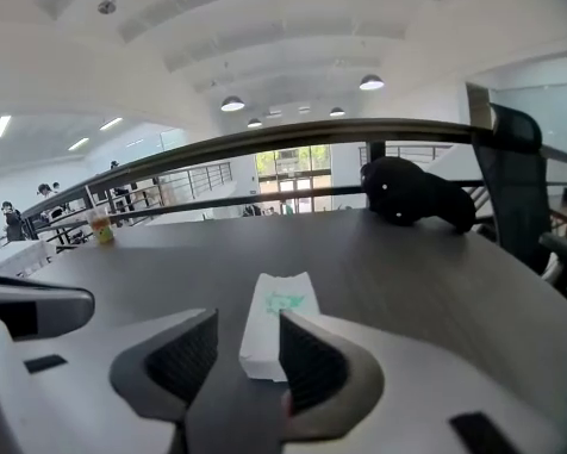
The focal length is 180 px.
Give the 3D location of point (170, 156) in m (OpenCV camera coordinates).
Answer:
(-0.426, -0.275, 0.580)

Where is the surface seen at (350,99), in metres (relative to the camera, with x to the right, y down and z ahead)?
(2.620, -4.574, 5.749)

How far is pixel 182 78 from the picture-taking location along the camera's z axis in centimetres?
353.4

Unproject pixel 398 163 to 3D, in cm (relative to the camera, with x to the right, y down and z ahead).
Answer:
(26.2, -13.7, 37.2)

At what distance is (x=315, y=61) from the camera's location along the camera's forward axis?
396.1cm

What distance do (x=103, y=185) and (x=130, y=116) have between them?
326.8 centimetres

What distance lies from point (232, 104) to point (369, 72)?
14.506ft

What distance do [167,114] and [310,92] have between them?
4.68 m

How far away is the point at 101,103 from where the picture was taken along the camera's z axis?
159.7cm

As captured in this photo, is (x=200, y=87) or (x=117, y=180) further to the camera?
(x=200, y=87)

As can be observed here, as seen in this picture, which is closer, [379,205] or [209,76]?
[379,205]

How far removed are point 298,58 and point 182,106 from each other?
3.44 meters

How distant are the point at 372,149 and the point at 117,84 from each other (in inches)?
158.13

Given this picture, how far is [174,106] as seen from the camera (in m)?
3.58

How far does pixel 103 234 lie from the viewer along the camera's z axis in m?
0.43

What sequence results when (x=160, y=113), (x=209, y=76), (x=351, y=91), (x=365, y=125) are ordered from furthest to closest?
(x=351, y=91), (x=209, y=76), (x=160, y=113), (x=365, y=125)

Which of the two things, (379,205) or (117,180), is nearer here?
(379,205)

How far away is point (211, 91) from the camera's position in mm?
4516

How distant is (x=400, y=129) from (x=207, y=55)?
16.167 feet

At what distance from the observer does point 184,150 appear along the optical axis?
575 mm

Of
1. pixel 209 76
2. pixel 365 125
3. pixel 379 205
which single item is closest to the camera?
pixel 379 205

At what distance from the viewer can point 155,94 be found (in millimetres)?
2821

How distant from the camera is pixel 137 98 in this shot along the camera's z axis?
2.34 meters
